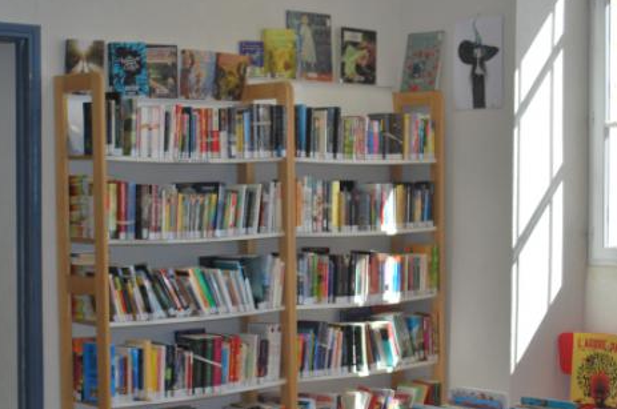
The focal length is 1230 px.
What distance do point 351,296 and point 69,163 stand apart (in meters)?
1.70

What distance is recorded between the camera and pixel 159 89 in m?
6.24

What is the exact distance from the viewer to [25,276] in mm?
5825

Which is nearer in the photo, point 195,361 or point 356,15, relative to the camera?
point 195,361

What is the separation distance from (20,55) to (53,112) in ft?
1.01

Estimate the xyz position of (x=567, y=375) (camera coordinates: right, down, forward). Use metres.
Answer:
(1.49, 0.99, 7.08)

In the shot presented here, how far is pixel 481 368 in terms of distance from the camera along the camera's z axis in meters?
6.96

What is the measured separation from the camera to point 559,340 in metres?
7.06

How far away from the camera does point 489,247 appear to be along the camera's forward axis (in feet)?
22.6

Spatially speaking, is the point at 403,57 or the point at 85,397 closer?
the point at 85,397

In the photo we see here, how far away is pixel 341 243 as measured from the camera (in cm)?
730

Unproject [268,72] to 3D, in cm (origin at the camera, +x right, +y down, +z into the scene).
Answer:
(-22, -72, 676)

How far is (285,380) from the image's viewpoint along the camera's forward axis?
6374 mm

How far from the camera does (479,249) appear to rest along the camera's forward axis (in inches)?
274

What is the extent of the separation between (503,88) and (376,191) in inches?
35.9

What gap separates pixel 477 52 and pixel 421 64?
0.41 metres

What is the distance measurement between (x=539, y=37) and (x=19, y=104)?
288 cm

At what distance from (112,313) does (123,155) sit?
2.40ft

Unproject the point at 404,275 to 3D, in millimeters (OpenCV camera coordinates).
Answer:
(537, 395, 6893)

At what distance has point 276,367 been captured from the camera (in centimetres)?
637
